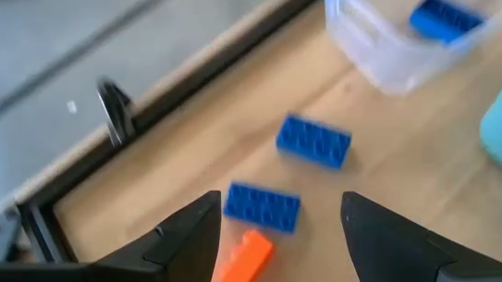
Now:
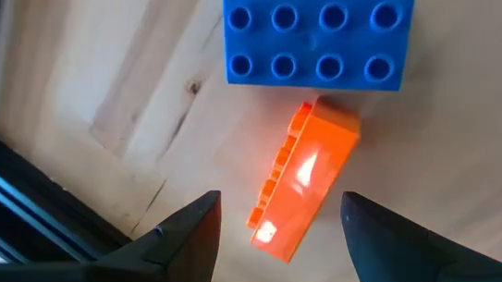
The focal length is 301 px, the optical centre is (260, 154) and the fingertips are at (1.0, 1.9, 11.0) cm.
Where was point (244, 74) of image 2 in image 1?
[231, 211]
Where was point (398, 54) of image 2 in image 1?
[293, 216]
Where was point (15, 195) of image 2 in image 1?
[49, 246]
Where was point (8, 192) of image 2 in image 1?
[46, 244]
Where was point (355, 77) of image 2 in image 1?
[276, 223]
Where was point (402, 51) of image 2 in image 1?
[294, 215]
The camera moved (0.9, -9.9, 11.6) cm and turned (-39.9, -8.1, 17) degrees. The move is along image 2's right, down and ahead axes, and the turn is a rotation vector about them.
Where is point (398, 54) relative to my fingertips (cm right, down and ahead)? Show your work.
In image 1: (293, 216)
Lens distortion: small
With the camera's turn undone = (293, 216) rotated by (39.9, 8.1, -17) degrees = (329, -29)
Shift in y = -29 − 54 = -83 px
Pixels from centre = -29 − 154 = -183 px
Depth = (focal length × move down − pixels from centre × move ahead) / shift = (301 × (-9.9) − (-183) × 11.6) / (-83) = (-2979.9 − (-2122.8)) / (-83) = -857.1 / (-83) = 10.3 cm
Right of the camera = (x − centre x) × depth / focal length = (398 − 260) × 10.3 / 301 = 4.7 cm
Down from the camera = (y − centre y) × depth / focal length = (54 − 154) × 10.3 / 301 = -3.4 cm
From the fingertips = (right, down, depth) − fingertips = (4.7, -3.4, 10.3) − (1.0, 1.9, 11.0) = (3.7, -5.3, -0.7) cm
Between the fingers? no
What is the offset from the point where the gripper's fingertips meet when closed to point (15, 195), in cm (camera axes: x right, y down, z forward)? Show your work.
In image 1: (49, 246)
Lens distortion: small
With the camera's turn undone = (49, 246) rotated by (39.9, 8.1, -17) degrees = (113, 80)
Shift in y = 80 − 195 = -115 px
Pixels from centre = 80 − 154 = -74 px
Depth = (focal length × move down − pixels from centre × move ahead) / shift = (301 × (-9.9) − (-74) × 11.6) / (-115) = (-2979.9 − (-858.4)) / (-115) = -2121.5 / (-115) = 18.4 cm
Right of the camera ≈ -15.2 cm
Down from the camera ≈ 2.6 cm
From the fingertips = (right, down, depth) − fingertips = (-15.2, 2.6, 18.4) − (1.0, 1.9, 11.0) = (-16.2, 0.7, 7.4) cm
Between the fingers? no
